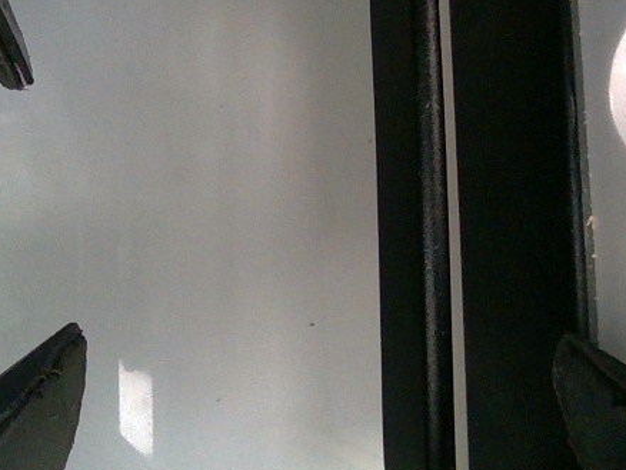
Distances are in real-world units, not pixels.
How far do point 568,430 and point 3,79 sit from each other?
0.117 meters

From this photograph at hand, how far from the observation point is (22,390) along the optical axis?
3.04 inches

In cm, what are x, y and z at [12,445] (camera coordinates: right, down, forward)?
(-4.0, 2.8, 7.3)

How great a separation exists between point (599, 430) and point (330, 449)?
0.209m

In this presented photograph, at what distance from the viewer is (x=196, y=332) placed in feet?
0.813

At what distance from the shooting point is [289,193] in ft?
0.906

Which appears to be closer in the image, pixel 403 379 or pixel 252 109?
pixel 403 379

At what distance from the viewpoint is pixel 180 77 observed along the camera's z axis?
0.813 ft

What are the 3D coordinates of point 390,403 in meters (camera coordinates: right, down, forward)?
(0.014, 0.030, 0.104)

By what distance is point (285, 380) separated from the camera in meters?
0.271

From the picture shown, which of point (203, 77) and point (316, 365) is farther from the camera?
point (316, 365)

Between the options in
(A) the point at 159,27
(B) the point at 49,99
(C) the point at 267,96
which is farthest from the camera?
(C) the point at 267,96

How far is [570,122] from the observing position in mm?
109

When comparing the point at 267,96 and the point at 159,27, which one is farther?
the point at 267,96

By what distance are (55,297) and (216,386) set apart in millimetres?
80

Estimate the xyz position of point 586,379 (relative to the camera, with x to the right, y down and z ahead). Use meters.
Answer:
(0.044, 0.023, 0.095)

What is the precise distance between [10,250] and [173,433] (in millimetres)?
101

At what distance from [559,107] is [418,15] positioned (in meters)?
0.034

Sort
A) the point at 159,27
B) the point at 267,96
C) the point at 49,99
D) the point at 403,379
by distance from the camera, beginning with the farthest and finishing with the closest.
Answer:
the point at 267,96 > the point at 159,27 > the point at 49,99 > the point at 403,379

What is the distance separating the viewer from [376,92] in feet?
0.343

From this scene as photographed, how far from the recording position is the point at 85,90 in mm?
226

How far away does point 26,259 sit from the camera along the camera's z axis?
212 millimetres
